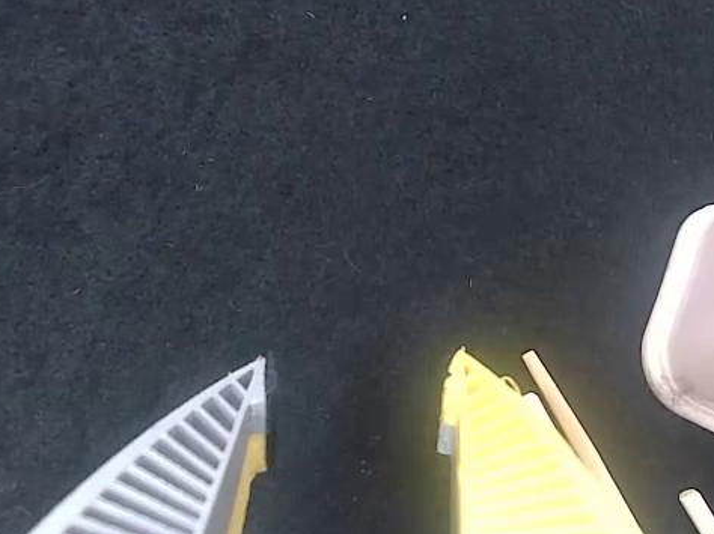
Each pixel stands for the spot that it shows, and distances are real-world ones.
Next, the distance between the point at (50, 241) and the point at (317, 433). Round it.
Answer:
about 3 in
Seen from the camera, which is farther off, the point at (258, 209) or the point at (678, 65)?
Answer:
the point at (678, 65)
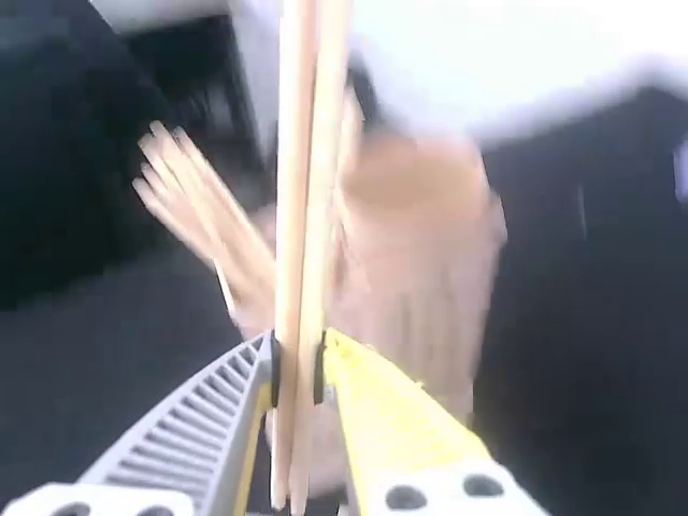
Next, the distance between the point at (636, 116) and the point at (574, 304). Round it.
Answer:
about 11 in
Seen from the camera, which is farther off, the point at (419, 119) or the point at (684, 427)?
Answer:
the point at (419, 119)
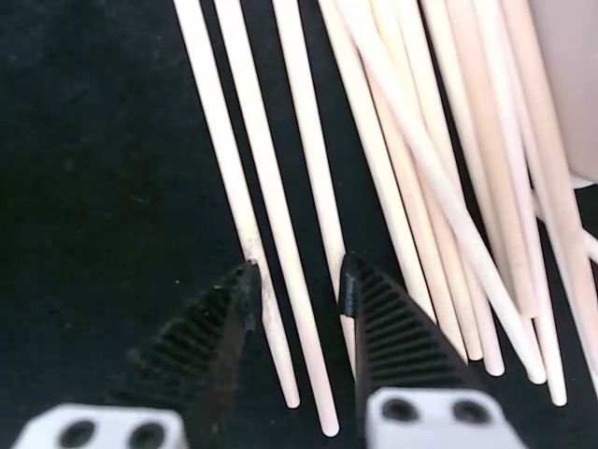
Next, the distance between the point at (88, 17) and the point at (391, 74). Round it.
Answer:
about 3 in
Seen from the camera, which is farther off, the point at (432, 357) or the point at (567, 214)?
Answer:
the point at (567, 214)
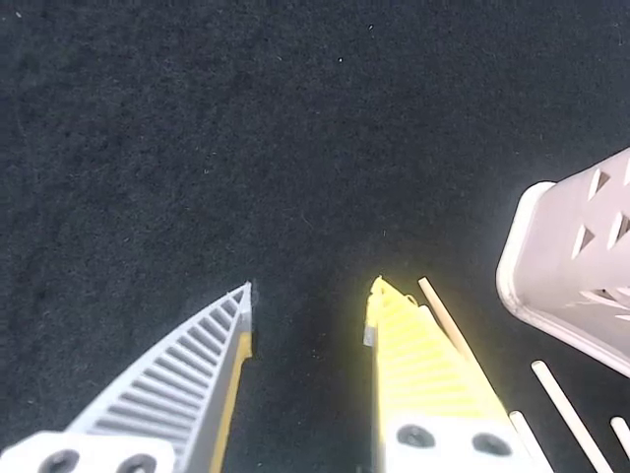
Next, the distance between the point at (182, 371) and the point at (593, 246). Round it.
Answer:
about 6 in
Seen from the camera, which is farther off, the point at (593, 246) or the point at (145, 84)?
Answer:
the point at (145, 84)
